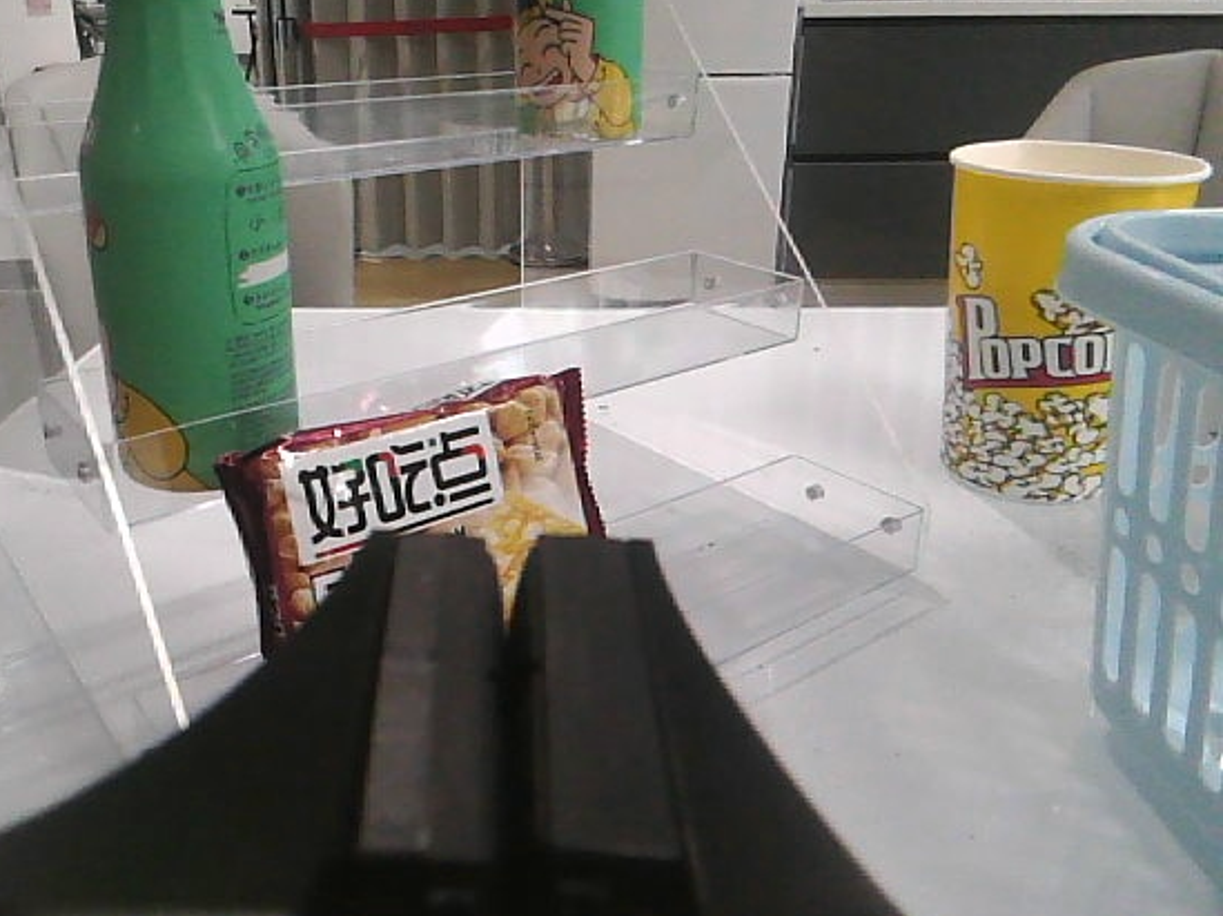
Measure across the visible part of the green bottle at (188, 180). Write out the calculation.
True size ≈ 6.5 cm
Opposite edges: (80, 191), (282, 171)
Apparent size = √((282 - 80)² + (191 - 171)²) = 203 px
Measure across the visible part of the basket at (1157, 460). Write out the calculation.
True size ≈ 19.8 cm
Opposite edges: (1141, 212), (1141, 785)
Apparent size = 785 - 212 = 573 px
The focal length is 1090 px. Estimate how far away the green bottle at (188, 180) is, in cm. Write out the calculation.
Depth = focal length · true size / apparent size = 1090 · 6.5 / 203 = 34.9 cm
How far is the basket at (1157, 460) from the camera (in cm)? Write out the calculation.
Depth = focal length · true size / apparent size = 1090 · 19.8 / 573 = 37.7 cm
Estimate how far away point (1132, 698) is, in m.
0.382
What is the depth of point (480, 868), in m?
0.069
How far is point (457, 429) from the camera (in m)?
0.384
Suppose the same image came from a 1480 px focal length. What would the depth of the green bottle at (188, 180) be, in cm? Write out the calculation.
Depth = focal length · true size / apparent size = 1480 · 6.5 / 203 = 47.4 cm
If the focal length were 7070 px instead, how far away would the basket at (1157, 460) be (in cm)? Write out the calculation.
Depth = focal length · true size / apparent size = 7070 · 19.8 / 573 = 244.3 cm
